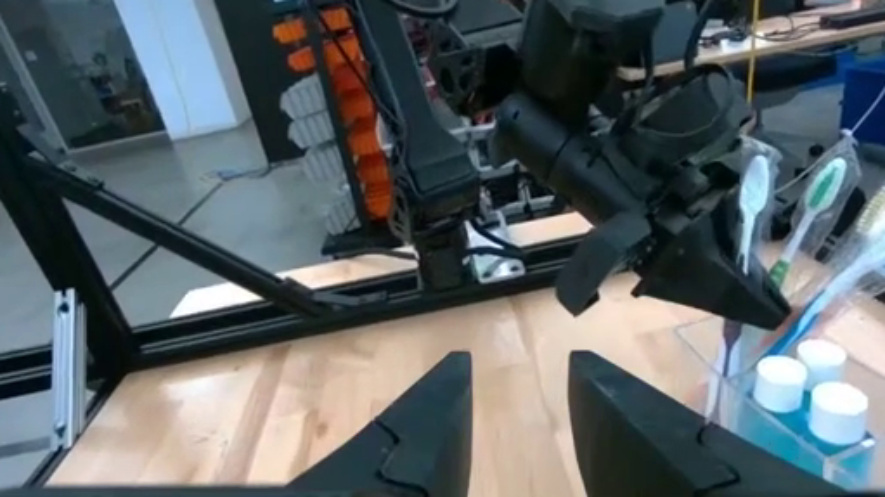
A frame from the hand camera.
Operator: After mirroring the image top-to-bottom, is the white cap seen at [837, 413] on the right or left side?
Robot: right
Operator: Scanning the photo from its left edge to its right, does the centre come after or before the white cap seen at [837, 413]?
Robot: before
